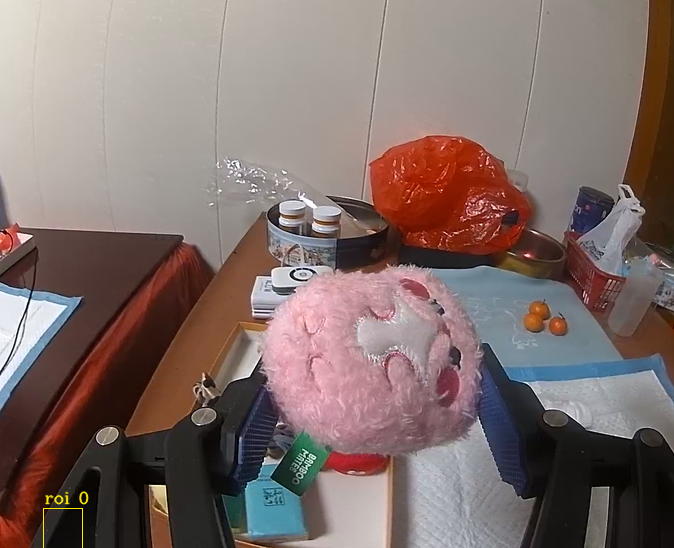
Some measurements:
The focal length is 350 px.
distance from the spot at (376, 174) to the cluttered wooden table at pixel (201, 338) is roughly 510 mm
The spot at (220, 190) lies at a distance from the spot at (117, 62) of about 533 mm.
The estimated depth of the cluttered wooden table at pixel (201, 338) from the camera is 475 mm.
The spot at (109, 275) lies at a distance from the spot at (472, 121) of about 969 mm.
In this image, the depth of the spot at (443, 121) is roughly 768 mm.
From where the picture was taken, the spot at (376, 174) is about 757 mm away.
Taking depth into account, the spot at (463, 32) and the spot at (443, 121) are 241 mm apart.
